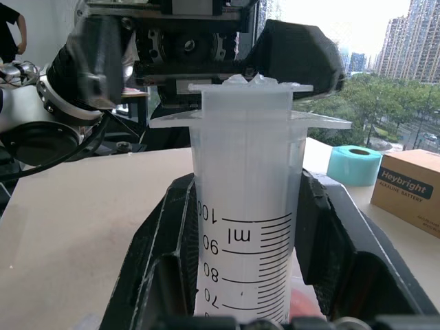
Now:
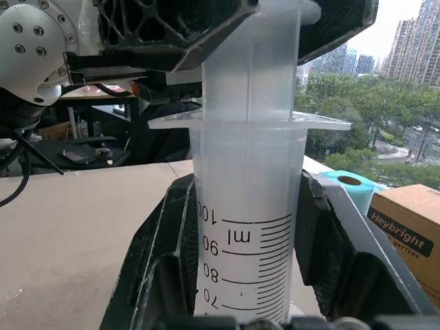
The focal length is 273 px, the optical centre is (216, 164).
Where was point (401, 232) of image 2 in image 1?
[407, 183]
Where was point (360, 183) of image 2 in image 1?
[369, 153]
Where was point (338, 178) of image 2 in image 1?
[349, 150]
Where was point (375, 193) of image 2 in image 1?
[384, 155]
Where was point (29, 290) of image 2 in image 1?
[110, 237]
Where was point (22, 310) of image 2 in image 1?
[111, 249]
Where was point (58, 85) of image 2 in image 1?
hidden
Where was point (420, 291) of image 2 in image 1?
on the gripper
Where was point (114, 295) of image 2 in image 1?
on the gripper
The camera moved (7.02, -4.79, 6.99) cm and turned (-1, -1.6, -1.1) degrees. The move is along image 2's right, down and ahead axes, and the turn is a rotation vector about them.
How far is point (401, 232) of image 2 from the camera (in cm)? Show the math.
Same point in image 1: (407, 183)
Lens distortion: small
With the camera's turn undone = (407, 183) rotated by (1, 1.6, 1.1) degrees = (418, 182)
Parallax in y = 182 - 232 = -50 px
Pixels from centre = 182 - 164 = 18 px
Depth = (focal length * move down - pixels from centre * move ahead) / parallax = (273 * (-4.79) - 18 * 6.99) / (-50) = (-1307.67 - 125.82) / (-50) = -1433.49 / (-50) = 28.7 cm
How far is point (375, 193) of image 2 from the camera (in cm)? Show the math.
Same point in image 1: (384, 155)
Lens distortion: small
With the camera's turn undone = (384, 155) rotated by (1, 1.6, 1.1) degrees = (395, 153)
Parallax in y = 153 - 193 = -40 px
Pixels from centre = 153 - 164 = -11 px
Depth = (focal length * move down - pixels from centre * move ahead) / parallax = (273 * (-4.79) - (-11) * 6.99) / (-40) = (-1307.67 - (-76.89)) / (-40) = -1230.78 / (-40) = 30.8 cm
